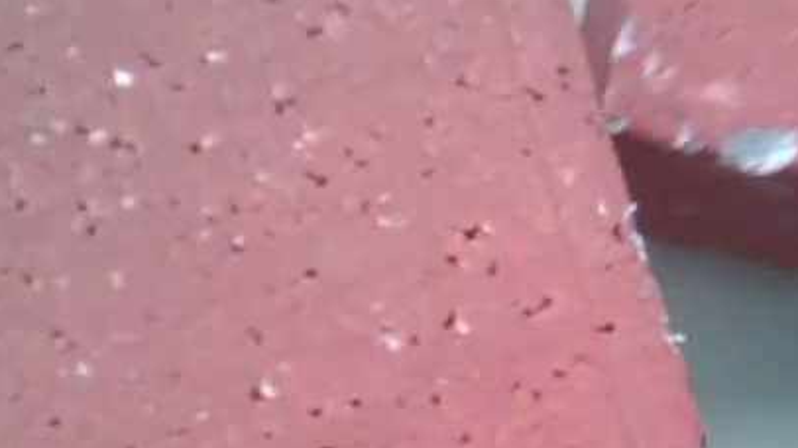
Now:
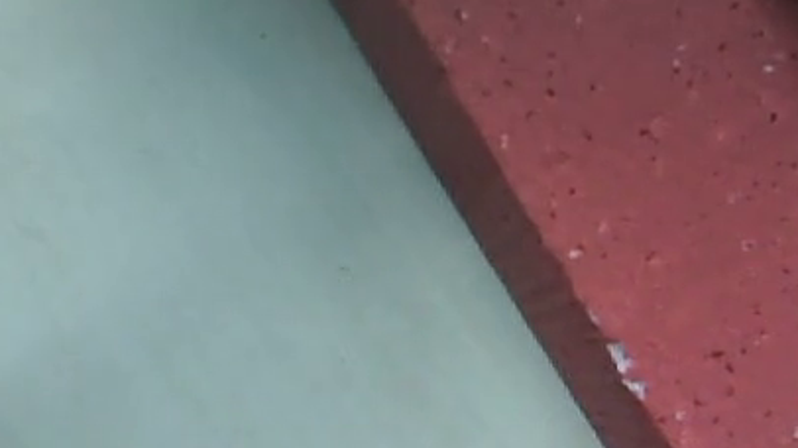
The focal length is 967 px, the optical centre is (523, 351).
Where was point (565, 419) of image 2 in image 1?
out of view
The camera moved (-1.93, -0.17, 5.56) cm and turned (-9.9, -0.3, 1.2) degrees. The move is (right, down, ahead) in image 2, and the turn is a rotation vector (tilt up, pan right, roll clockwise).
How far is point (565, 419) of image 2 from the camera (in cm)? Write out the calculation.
Match in image 1: out of view, so can't triangulate
Estimated depth ≈ 21.0 cm
